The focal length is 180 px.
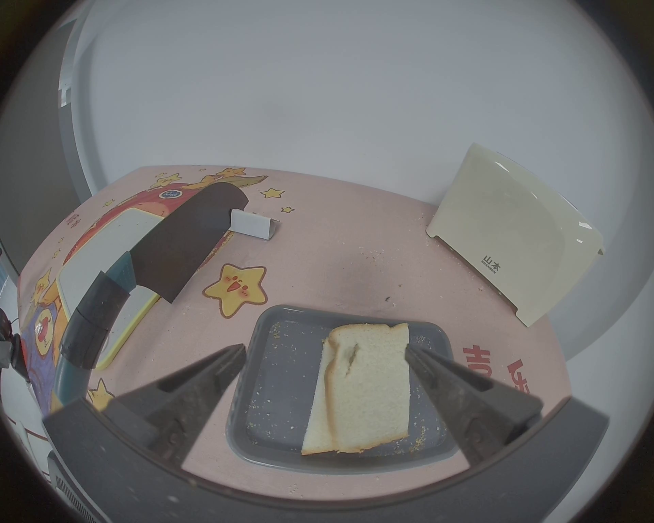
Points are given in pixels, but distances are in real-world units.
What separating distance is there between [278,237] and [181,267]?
113 millimetres

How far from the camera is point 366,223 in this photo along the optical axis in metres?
0.26

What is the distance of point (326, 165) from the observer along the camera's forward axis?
1.207 ft

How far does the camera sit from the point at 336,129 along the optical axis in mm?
311

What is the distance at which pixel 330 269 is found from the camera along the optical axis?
18.7 centimetres

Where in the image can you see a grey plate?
(273, 402)

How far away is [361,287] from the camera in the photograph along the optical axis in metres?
0.17

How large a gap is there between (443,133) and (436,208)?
0.549 ft

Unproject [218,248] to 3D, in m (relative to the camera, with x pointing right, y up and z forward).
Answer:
(-0.125, 0.015, 0.187)

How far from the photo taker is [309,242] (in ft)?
0.70

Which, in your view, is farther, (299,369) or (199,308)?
(199,308)

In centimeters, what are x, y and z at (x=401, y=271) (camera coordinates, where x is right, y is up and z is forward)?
(8.9, -1.2, 19.9)

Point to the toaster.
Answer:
(518,234)

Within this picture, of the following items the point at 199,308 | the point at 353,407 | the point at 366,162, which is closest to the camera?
the point at 353,407

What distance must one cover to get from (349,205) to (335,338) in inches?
9.60

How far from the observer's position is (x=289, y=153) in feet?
1.18

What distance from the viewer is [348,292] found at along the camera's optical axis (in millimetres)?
170

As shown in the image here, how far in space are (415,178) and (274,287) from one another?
1.225 feet

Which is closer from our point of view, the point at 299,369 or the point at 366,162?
the point at 299,369
